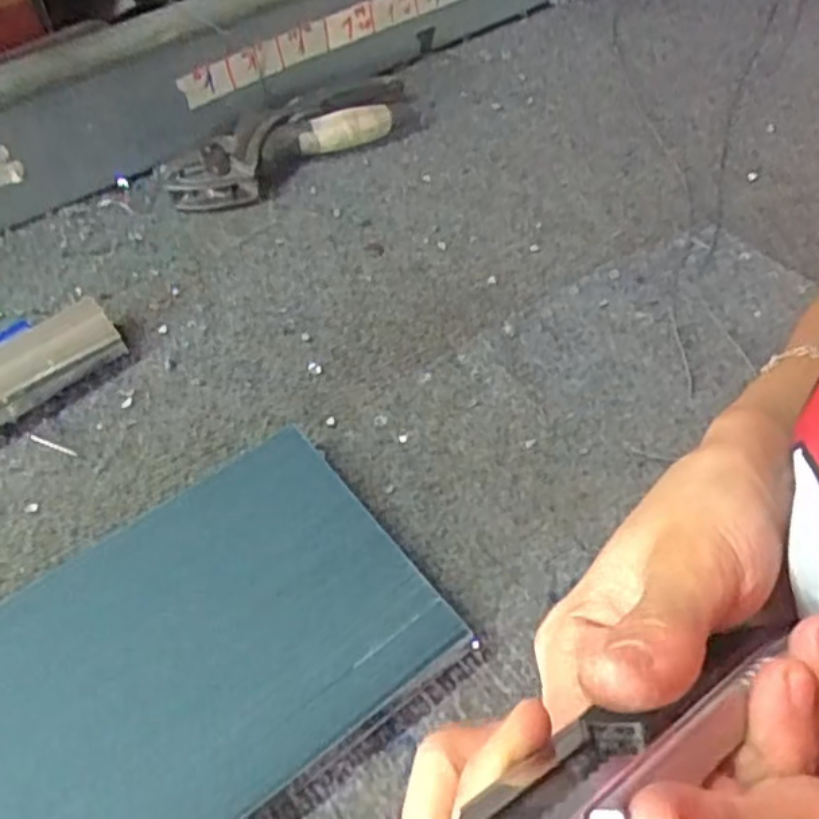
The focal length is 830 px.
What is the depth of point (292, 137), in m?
0.535
